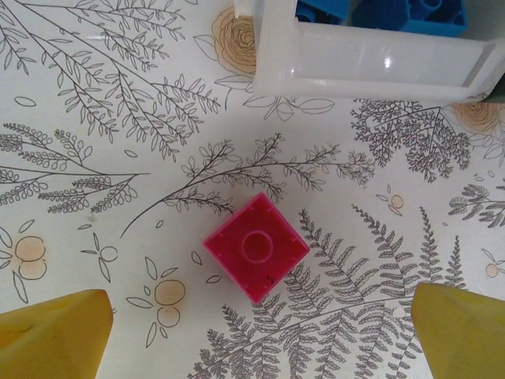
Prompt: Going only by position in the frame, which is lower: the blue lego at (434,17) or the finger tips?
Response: the finger tips

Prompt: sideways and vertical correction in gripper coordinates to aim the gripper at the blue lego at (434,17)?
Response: 8.1 cm right, then 8.2 cm up

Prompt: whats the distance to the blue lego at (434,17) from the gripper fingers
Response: about 14.8 cm

